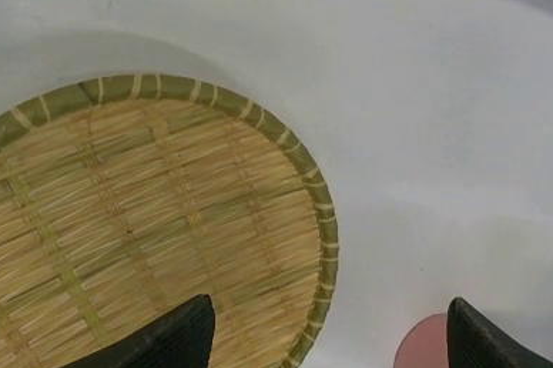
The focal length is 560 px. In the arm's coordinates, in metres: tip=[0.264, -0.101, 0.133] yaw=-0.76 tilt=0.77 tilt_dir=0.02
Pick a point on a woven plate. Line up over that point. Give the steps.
Woven plate: at (113, 200)
Going straight down, the gripper lands at: (185, 200)
Offset right in the image ~ -0.028 m
Offset up in the image ~ 0.005 m
Image right, in the arm's axes = (cos(yaw), sin(yaw)) = (cos(-0.76), sin(-0.76)) = (0.725, -0.689)
Image up, in the arm's axes = (-sin(yaw), cos(yaw)) = (0.689, 0.725)
Move = offset right * image right + offset up * image up = -0.028 * (0.725, -0.689) + 0.005 * (0.689, 0.725) = (-0.017, 0.023) m
Target = tip + move = (0.264, -0.101) + (-0.017, 0.023) = (0.247, -0.078) m
Length of the move = sqrt((-0.017)**2 + 0.023**2) = 0.029 m
Lined up before moving (within 0.02 m)? 0.029 >= 0.02, so no
